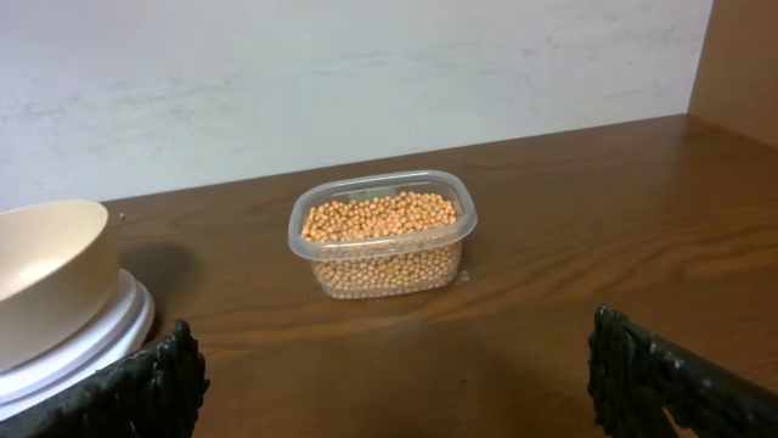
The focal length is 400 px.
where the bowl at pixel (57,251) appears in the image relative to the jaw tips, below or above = above
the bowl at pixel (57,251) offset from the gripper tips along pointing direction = 24.5 cm
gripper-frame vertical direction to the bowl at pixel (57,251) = down
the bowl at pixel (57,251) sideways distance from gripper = 30.8 cm to the left
